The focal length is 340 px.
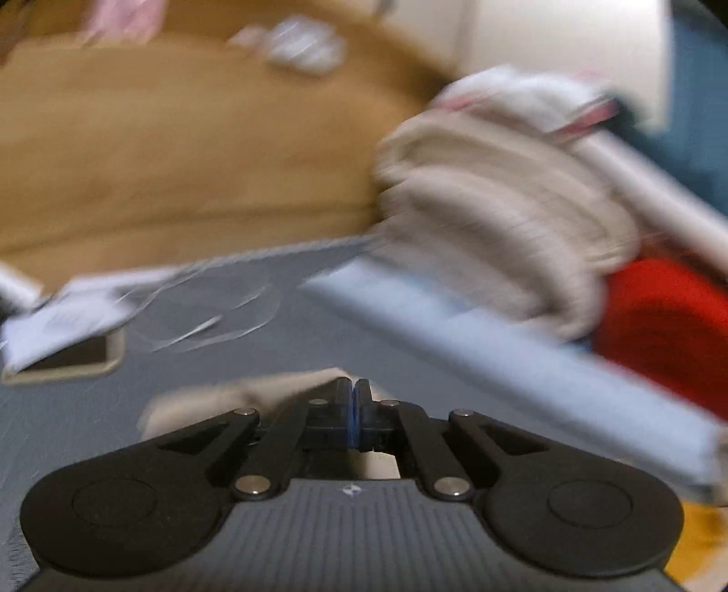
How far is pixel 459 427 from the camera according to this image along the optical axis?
0.279 ft

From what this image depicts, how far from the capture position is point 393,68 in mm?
756

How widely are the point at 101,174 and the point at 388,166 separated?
2.192ft

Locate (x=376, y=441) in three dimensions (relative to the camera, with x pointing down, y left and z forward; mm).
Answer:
(43, -6, 97)

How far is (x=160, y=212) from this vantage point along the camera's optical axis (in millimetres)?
494

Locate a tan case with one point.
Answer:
(68, 360)

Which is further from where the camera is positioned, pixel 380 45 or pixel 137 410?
pixel 380 45

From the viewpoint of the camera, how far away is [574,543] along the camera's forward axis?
0.04 m

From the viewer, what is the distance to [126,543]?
0.112 ft

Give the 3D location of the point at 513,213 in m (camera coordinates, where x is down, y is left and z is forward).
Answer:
(-0.176, -0.315, 0.603)

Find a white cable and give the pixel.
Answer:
(213, 319)

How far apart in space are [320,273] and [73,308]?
46.3 centimetres

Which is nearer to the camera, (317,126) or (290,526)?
(290,526)

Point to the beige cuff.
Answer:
(236, 401)

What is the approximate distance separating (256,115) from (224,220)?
215 millimetres

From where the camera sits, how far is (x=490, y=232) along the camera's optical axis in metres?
0.64

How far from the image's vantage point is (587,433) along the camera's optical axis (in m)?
0.38

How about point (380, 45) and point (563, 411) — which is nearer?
point (563, 411)

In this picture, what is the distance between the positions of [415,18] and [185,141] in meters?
0.92

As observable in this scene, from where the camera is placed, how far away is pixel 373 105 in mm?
755

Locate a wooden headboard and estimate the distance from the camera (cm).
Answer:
[181, 160], 48.4 cm
